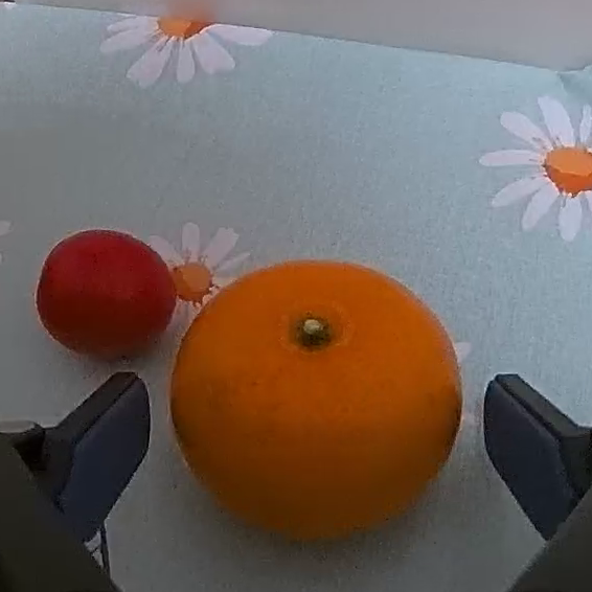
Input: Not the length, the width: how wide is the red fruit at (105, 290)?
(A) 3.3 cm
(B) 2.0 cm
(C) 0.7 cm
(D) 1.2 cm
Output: (A)
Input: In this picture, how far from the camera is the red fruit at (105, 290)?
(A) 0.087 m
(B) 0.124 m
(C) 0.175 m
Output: (C)
